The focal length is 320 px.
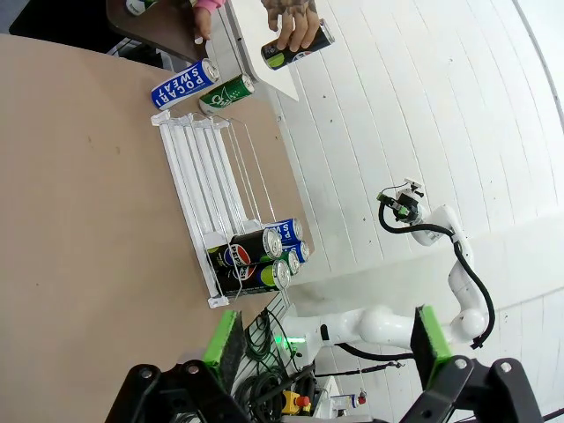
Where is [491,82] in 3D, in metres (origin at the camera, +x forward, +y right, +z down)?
(1.569, 1.286, -0.903)

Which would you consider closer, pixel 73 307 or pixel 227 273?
pixel 73 307

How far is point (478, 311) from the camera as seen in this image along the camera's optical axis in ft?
2.71

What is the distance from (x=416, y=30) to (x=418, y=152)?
823 mm

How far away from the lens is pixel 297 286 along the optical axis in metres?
2.21

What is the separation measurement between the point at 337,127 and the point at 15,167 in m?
1.86

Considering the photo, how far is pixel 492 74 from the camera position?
155.9 cm

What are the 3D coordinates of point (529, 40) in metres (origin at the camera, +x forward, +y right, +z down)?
(1.403, 1.616, -1.240)

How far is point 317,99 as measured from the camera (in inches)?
76.69

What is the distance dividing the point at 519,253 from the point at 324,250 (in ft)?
4.32

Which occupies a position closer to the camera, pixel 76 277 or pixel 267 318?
pixel 76 277

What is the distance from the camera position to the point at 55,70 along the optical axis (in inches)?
13.65

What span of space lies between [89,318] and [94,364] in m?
0.06

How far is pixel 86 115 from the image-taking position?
402 mm

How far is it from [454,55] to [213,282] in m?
1.98

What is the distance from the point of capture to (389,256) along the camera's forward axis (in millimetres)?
1933

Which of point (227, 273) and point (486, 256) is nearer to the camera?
point (227, 273)

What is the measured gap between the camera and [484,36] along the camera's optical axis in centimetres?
152.8

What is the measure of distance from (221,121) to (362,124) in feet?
4.45

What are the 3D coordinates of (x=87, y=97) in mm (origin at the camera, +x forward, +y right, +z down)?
(407, -314, -204)

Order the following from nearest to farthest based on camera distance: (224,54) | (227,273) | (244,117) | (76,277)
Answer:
(76,277) → (227,273) → (244,117) → (224,54)

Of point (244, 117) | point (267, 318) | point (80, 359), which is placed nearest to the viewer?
point (80, 359)

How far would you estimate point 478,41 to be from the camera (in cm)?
155.0
